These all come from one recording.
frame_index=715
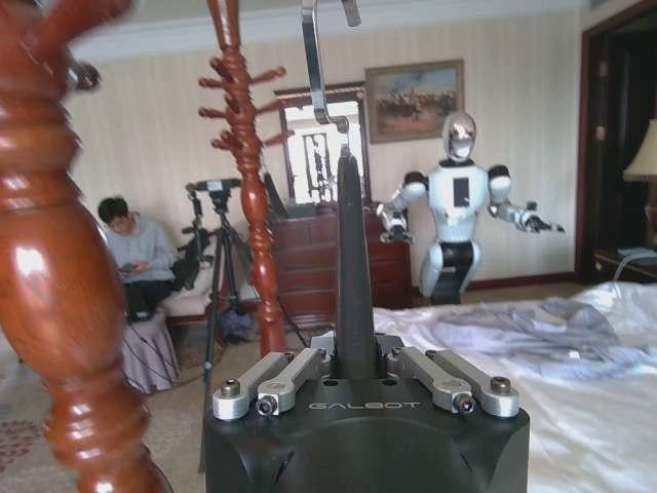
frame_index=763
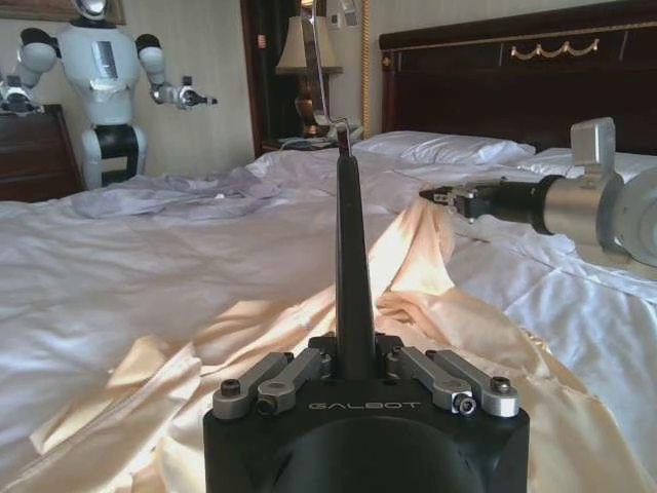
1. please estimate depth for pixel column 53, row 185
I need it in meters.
2.62 meters
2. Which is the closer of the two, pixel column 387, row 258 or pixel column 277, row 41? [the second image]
pixel column 387, row 258
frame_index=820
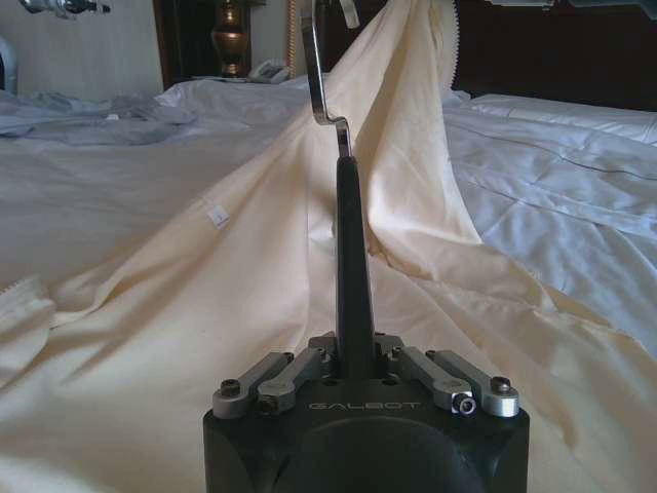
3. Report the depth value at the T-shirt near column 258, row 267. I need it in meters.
0.33 meters
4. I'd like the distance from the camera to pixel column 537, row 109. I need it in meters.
1.29 meters
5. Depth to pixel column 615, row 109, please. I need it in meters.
1.37 meters
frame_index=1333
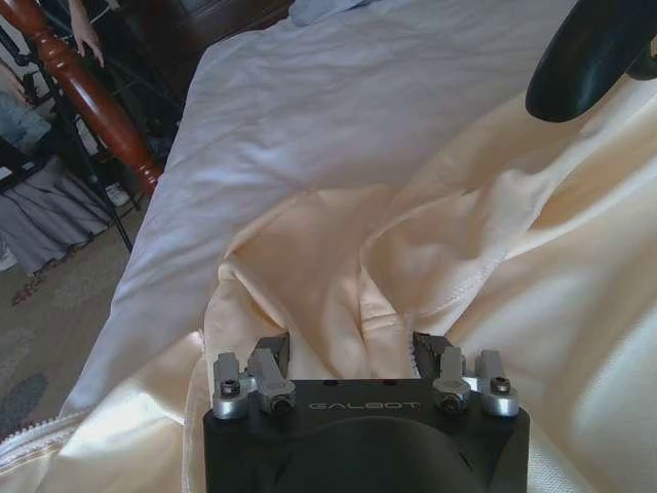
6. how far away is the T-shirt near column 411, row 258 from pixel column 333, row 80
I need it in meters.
0.46 meters
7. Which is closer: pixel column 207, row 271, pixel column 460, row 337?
pixel column 460, row 337
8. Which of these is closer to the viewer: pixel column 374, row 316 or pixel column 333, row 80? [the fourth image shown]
pixel column 374, row 316
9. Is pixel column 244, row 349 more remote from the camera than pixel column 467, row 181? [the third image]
no
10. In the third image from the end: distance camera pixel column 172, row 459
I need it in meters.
0.39 meters
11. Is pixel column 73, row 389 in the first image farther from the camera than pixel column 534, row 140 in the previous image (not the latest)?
no
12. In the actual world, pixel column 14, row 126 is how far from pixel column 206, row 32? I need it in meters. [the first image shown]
3.53 meters
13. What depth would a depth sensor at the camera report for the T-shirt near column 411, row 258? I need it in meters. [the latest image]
0.27 meters
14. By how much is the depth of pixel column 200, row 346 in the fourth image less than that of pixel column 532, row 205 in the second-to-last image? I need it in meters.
0.41 meters
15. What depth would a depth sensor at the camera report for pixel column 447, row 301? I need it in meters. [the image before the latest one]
0.37 meters
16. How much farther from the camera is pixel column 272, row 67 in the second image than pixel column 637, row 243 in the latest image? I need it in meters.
3.41 meters
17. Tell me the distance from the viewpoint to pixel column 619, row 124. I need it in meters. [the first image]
3.24 meters
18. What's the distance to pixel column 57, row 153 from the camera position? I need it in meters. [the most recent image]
2.39 meters
